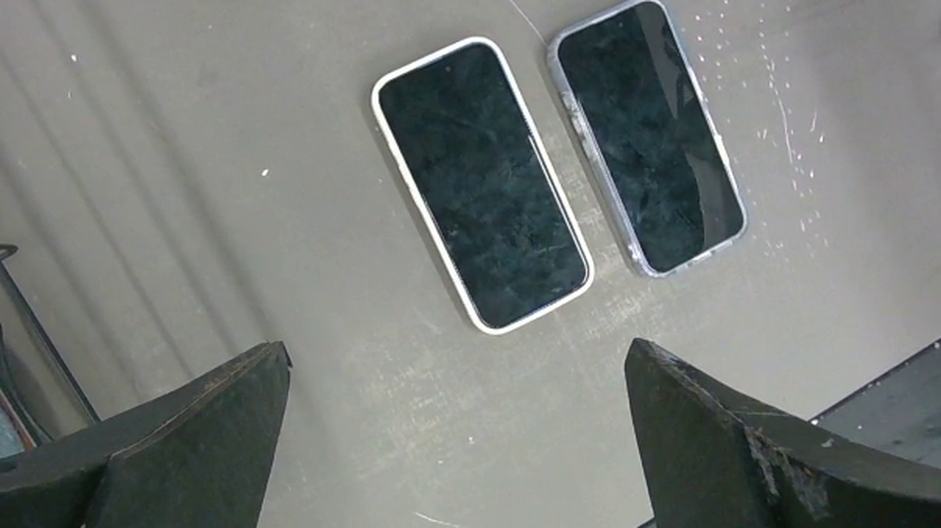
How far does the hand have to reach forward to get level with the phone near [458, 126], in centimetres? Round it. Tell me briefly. About 19 cm along the axis.
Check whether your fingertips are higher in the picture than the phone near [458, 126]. No.
